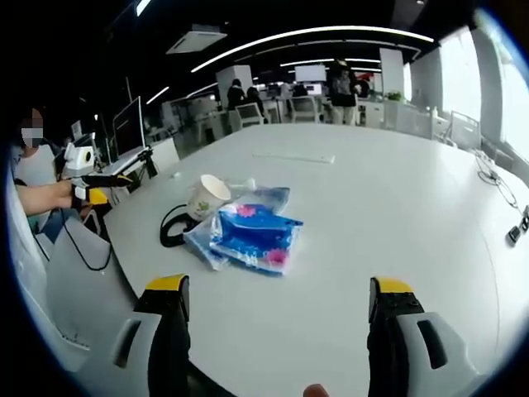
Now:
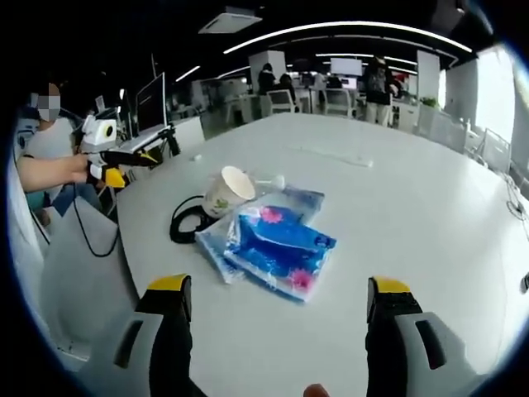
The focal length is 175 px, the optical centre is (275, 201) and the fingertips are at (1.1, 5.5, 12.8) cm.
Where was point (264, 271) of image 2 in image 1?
[244, 255]
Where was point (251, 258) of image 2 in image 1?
[233, 246]
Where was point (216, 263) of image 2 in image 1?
[204, 255]
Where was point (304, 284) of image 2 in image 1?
[280, 260]
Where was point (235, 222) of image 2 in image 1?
[216, 217]
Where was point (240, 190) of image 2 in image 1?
[218, 193]
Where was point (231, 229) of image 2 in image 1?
[213, 224]
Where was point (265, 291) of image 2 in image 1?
[248, 271]
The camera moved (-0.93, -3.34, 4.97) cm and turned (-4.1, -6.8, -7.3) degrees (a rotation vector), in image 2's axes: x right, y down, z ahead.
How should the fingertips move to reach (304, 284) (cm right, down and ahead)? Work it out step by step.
Same point in image 1: (280, 260)
Lens distortion: too large to triangulate
Estimated depth ≈ 19.7 cm
Right of the camera ≈ 3.5 cm
Down from the camera ≈ 10.1 cm
Offset = (right, down, depth) - fingertips = (3.5, 10.1, 19.7) - (1.1, 5.5, 12.8) = (2.4, 4.6, 6.9) cm
Between the fingers? no
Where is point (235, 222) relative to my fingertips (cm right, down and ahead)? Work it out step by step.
Same point in image 1: (216, 217)
Lens distortion: small
Corrected for the turn = (216, 217) rotated by (4.1, 6.8, 7.3) degrees = (238, 198)
Parallax in y = 198 - 222 = -24 px
Pixels from centre = 198 - 201 = -3 px
Depth = (focal length * move down - pixels from centre * move ahead) / parallax = (175 * (-3.34) - (-3) * 4.97) / (-24) = (-584.5 - (-14.91)) / (-24) = -569.59 / (-24) = 23.7 cm
Right of the camera ≈ -5.6 cm
Down from the camera ≈ 2.8 cm
Offset = (right, down, depth) - fingertips = (-5.6, 2.8, 23.7) - (1.1, 5.5, 12.8) = (-6.7, -2.7, 10.9) cm
Between the fingers? no
